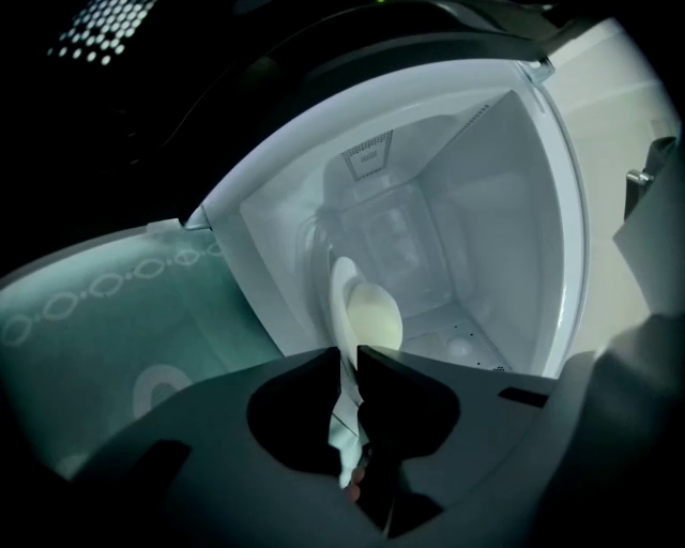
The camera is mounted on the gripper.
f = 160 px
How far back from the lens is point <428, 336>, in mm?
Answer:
Somewhere near 269 mm.
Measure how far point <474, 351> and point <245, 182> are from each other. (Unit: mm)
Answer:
Close to 328 mm.
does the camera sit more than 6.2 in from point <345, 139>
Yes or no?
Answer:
No.
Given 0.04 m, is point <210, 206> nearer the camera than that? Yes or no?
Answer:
No.
